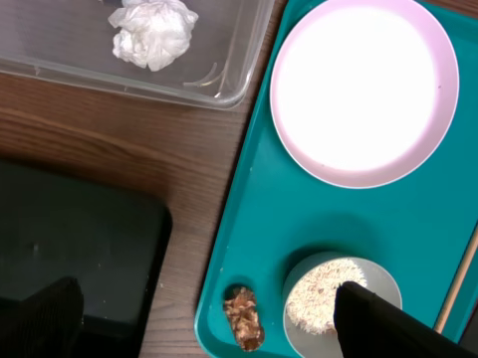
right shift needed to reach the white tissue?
no

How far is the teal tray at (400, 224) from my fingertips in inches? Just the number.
13

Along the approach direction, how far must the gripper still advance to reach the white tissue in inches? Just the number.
9

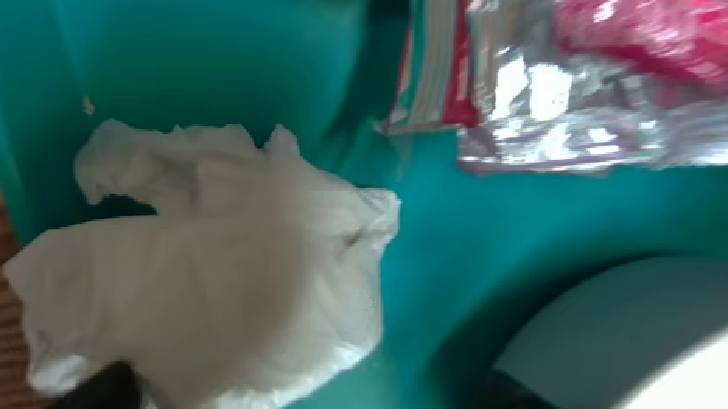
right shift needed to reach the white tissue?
no

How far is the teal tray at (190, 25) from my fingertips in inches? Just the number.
3

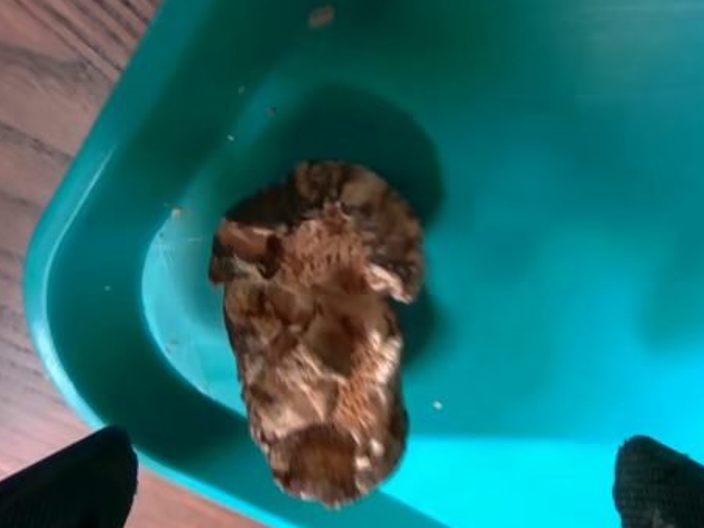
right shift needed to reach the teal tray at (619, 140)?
yes

